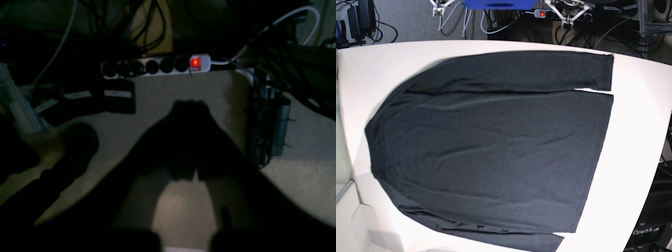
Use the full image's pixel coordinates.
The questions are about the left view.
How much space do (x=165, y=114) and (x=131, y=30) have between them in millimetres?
295

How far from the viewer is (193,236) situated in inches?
37.29

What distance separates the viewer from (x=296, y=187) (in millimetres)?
755

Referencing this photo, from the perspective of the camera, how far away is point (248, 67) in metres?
0.523

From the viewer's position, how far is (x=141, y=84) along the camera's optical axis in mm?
689

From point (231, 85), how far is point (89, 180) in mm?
782

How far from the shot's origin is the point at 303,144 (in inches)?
26.32

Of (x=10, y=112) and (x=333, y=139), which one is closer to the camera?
(x=333, y=139)

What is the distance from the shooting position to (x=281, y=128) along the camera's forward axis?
584mm

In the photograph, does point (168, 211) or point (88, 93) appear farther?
point (168, 211)

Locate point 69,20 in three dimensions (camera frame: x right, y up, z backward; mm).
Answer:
(-302, 326, -619)

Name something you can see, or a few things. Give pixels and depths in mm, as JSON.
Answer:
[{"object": "white power strip", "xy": [159, 65], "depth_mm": 538}]

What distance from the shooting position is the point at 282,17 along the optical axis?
444 mm

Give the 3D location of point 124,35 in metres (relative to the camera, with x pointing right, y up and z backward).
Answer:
(-0.134, 0.283, -0.608)

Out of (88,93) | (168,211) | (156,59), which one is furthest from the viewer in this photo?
(168,211)

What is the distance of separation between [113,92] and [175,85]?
0.213 m

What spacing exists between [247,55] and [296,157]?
46.7 centimetres

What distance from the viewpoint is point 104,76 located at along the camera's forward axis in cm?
57.8
